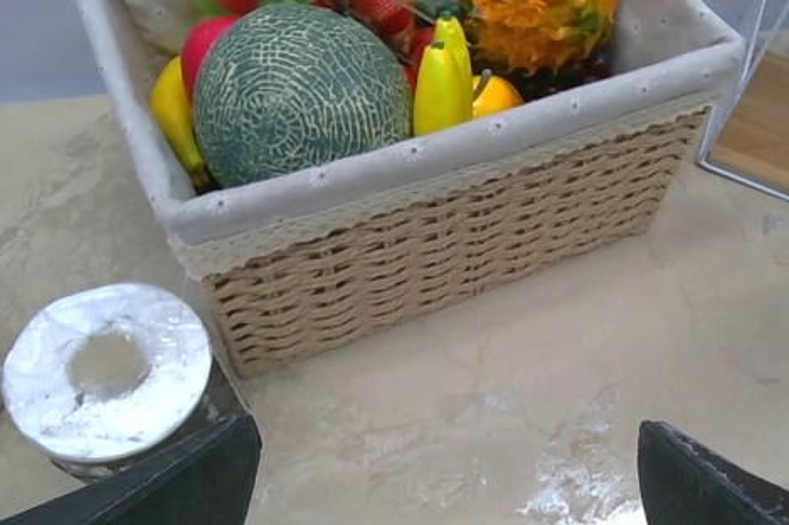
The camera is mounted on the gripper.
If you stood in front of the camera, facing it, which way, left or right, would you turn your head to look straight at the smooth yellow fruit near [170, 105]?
right
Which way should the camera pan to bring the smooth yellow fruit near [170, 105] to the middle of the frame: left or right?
left
